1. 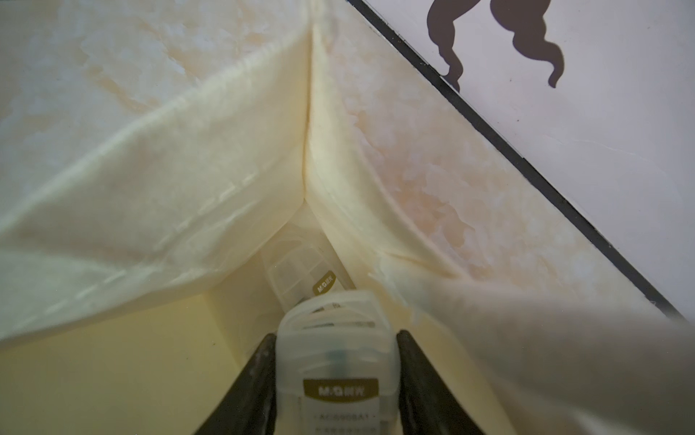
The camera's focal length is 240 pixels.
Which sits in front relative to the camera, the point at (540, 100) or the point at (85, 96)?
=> the point at (85, 96)
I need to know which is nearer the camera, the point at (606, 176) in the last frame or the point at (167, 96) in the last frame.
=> the point at (167, 96) in the last frame
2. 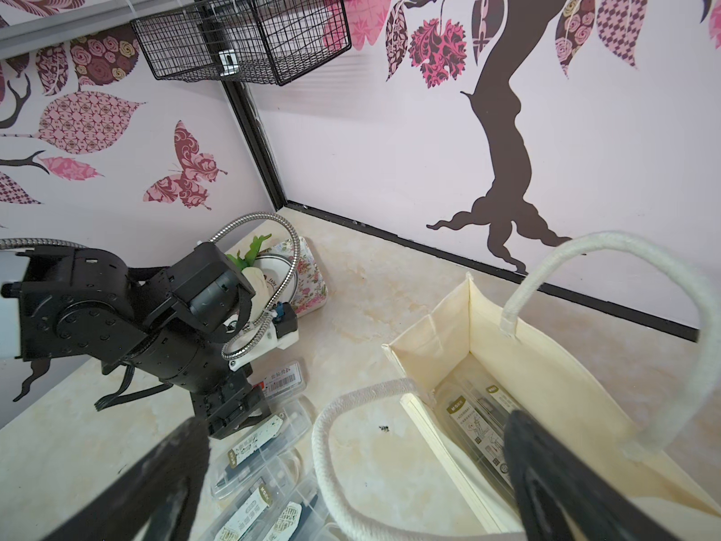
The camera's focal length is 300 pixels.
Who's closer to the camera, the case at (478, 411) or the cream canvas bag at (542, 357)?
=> the cream canvas bag
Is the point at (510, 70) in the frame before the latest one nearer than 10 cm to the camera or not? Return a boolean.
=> false
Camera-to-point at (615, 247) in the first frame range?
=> 28.5 cm
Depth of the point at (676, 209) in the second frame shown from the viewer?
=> 36.2 cm
